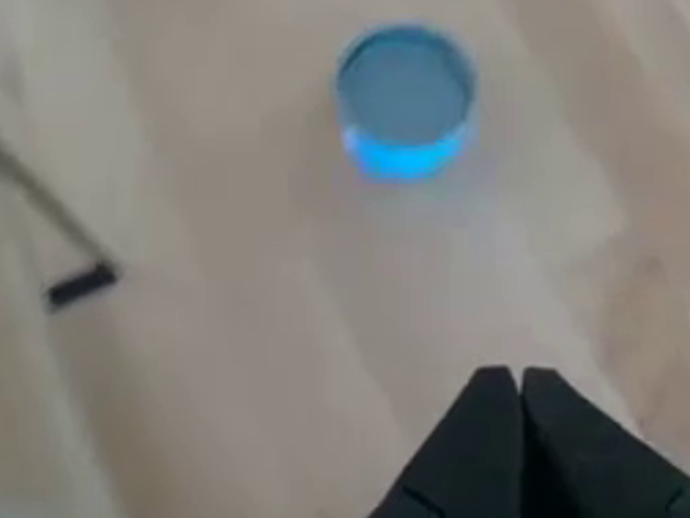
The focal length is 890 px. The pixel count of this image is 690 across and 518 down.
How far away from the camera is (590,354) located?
396mm

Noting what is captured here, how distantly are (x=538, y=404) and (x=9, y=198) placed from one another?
0.752 feet

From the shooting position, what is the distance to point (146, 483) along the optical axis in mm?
392

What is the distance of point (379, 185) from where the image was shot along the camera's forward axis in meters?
0.428

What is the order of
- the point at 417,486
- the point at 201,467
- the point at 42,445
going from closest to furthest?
the point at 417,486
the point at 42,445
the point at 201,467

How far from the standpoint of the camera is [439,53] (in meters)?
0.416

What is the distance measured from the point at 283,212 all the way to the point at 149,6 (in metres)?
0.133

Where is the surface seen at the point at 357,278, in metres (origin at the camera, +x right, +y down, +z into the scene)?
(0.007, 0.009, 0.414)

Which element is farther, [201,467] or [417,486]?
[201,467]

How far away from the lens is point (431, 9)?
45.6 cm

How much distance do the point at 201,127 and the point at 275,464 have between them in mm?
166

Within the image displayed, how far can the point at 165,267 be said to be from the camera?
422 millimetres

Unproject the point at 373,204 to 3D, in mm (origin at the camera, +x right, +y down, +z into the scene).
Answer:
(15, -26, 425)

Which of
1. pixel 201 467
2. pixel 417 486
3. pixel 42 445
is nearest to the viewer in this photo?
pixel 417 486

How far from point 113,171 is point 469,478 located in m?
0.388

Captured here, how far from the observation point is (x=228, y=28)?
458mm

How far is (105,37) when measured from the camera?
1.512ft

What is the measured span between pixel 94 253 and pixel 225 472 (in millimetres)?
118

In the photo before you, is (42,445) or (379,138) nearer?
(42,445)

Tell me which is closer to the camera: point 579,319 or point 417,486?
point 417,486

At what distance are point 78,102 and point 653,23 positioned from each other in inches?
11.51

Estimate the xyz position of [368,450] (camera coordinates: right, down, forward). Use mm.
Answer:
(11, 83, 390)

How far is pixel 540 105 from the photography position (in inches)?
17.15
